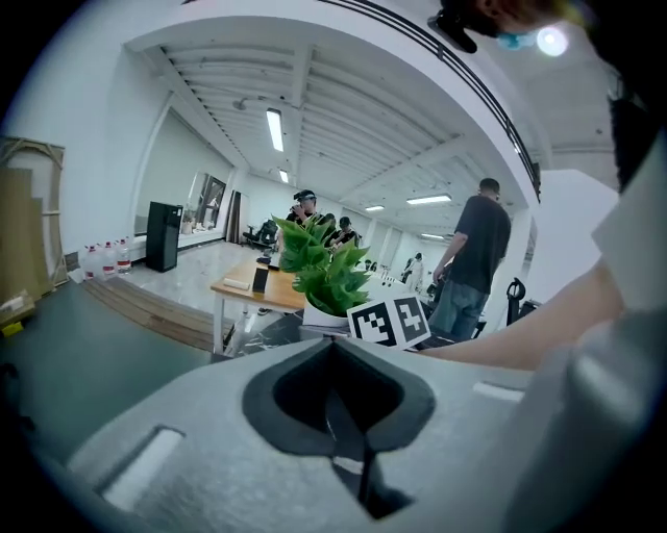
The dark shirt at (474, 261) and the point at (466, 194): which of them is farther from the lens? The point at (466, 194).
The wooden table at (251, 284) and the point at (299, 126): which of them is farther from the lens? The point at (299, 126).
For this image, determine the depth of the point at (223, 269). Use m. 2.819 m.
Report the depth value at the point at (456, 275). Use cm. 98.1 cm.
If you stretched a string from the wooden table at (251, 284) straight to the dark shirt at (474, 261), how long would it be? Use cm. 156.8 cm.
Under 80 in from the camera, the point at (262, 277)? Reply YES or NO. YES.
